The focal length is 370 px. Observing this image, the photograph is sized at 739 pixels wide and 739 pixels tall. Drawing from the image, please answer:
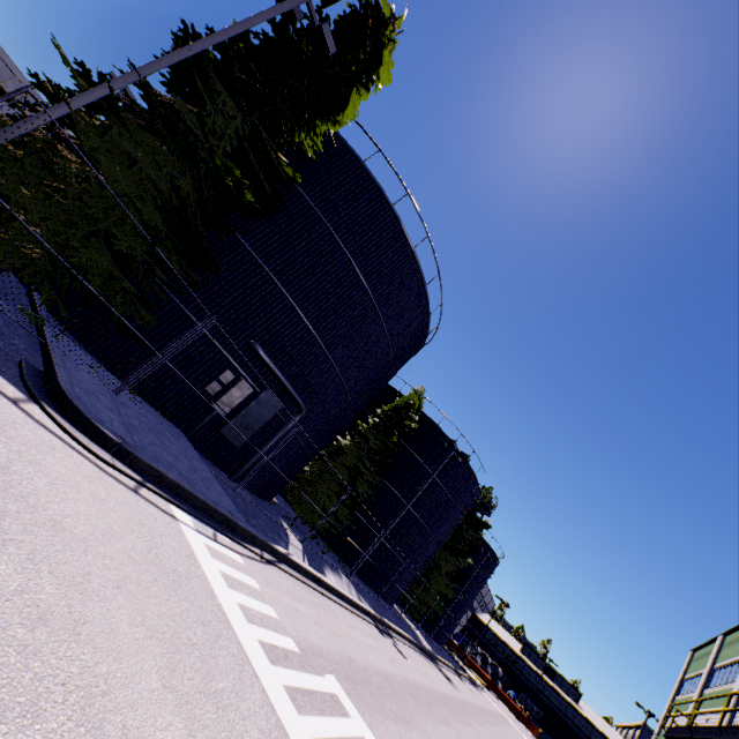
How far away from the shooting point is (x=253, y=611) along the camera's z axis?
19.7 feet

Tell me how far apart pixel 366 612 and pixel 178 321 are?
44.1ft

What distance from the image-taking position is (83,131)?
746 centimetres

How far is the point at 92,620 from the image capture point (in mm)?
3059

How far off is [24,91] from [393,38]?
1057 cm

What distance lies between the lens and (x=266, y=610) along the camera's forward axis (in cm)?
652

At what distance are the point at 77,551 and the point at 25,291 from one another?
11071 mm

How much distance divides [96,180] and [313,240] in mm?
6990

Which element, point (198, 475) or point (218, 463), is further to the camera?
point (218, 463)

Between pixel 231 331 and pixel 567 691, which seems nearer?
pixel 231 331

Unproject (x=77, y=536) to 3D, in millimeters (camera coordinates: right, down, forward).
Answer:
(-2998, 1715, 3799)

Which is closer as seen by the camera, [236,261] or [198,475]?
[198,475]

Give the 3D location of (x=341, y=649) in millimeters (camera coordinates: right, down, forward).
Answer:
(-645, 6382, 8422)

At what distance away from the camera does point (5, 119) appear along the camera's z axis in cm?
790

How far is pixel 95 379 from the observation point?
8.48 metres

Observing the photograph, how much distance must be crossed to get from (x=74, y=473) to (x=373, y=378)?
14.6 metres

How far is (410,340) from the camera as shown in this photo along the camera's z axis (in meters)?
19.6

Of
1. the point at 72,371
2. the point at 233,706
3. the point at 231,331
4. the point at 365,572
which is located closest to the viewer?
the point at 233,706

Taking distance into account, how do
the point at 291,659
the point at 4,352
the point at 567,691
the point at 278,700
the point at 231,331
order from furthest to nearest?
1. the point at 567,691
2. the point at 231,331
3. the point at 4,352
4. the point at 291,659
5. the point at 278,700

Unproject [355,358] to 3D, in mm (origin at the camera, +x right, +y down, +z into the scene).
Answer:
(-652, -496, 16703)

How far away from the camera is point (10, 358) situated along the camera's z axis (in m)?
6.16

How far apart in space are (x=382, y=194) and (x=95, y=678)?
53.5ft

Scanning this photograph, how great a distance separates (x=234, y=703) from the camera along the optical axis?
12.2 ft
